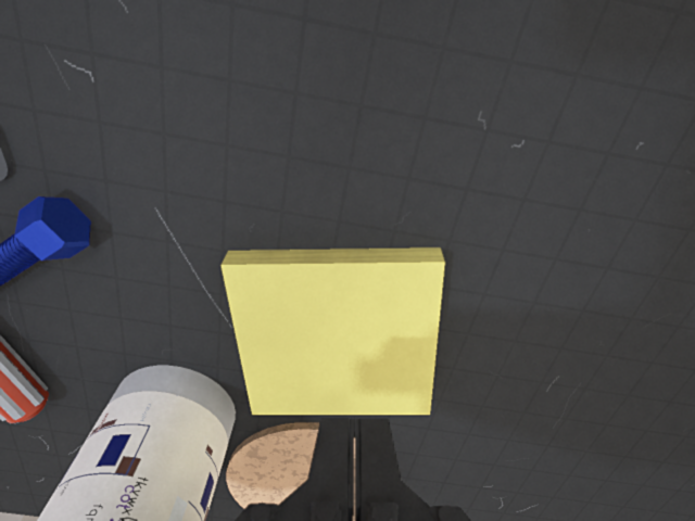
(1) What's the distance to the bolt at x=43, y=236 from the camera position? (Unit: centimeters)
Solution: around 14.4 cm
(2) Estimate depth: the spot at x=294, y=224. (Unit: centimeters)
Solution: around 16.0 cm
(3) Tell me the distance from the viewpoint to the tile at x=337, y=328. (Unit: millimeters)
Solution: around 172 mm
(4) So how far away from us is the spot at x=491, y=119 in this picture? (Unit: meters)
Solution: around 0.140 m
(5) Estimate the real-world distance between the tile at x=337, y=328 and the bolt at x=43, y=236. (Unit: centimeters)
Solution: around 10.3 cm
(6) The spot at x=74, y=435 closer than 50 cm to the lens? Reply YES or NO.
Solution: YES
